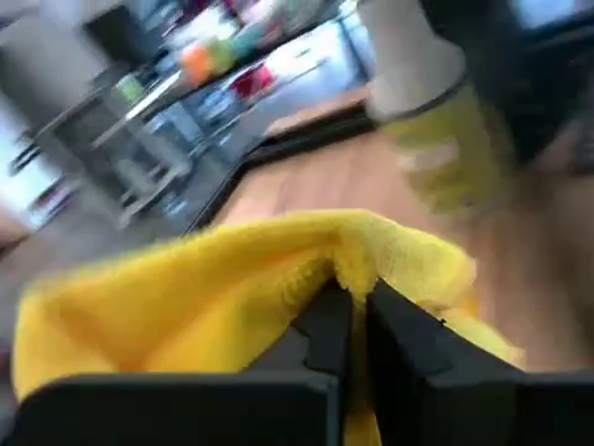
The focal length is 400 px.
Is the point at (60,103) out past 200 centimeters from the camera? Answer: Yes.
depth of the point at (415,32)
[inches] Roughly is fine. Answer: I'd estimate 10 inches.
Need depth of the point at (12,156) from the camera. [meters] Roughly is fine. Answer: Approximately 3.48 meters.
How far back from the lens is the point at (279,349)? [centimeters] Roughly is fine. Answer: It's about 7 centimeters away.
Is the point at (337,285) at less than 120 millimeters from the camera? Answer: Yes.
